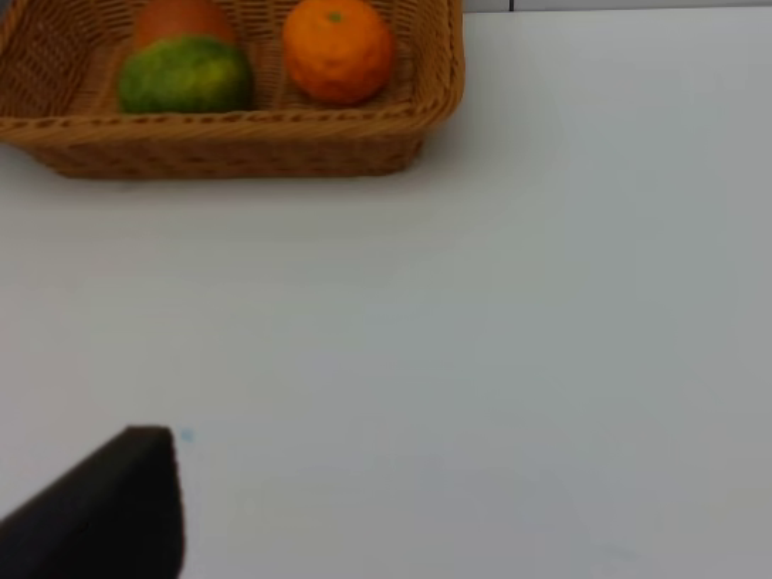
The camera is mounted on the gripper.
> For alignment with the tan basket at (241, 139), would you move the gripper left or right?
left
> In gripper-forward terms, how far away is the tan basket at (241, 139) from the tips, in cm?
36.7 centimeters
